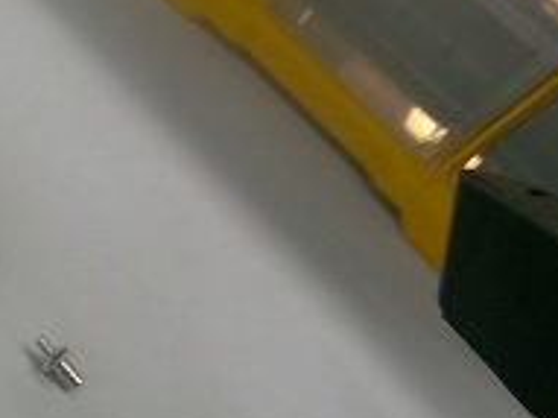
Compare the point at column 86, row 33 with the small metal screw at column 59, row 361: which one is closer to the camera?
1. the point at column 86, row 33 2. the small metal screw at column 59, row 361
2
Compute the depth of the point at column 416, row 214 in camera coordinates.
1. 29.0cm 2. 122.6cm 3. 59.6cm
1
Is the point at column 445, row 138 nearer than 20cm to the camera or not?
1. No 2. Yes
1
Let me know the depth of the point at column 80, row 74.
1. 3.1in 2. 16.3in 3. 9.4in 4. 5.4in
3
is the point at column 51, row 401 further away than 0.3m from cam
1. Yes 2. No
2
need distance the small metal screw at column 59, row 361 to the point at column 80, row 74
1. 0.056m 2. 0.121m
2
